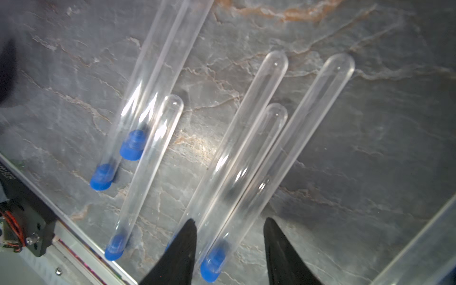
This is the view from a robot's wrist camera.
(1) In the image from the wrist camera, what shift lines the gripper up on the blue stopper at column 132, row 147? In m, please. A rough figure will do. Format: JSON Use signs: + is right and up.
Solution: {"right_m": -0.07, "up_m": 0.03}
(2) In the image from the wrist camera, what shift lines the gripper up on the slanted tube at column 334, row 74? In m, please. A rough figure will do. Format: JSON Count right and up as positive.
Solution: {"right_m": 0.06, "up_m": 0.08}
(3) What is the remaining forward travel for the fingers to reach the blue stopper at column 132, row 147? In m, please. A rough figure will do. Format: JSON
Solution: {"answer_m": 0.04}
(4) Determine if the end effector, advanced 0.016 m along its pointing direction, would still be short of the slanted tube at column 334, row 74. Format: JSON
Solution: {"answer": true}
